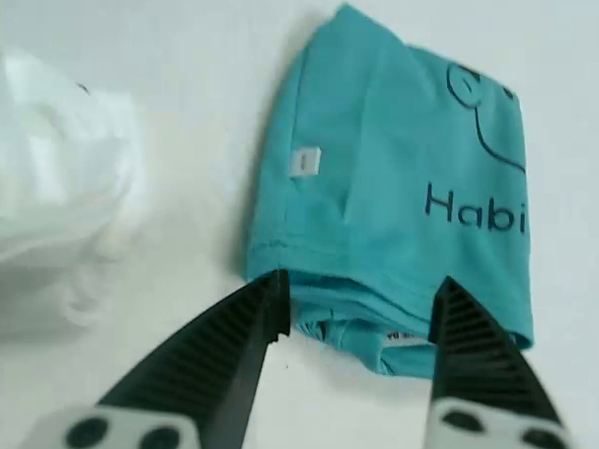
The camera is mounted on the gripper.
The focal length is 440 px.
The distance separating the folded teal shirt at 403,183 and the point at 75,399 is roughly 17.6 centimeters.
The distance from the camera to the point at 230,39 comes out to 23.2 centimeters.
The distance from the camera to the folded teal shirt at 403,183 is 21.9 centimeters.
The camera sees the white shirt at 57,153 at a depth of 20.6 centimeters.
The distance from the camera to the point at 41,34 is 21.1 centimeters.
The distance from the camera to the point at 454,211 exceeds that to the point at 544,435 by 14.9 centimeters.
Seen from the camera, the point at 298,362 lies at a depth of 21.5 centimeters.
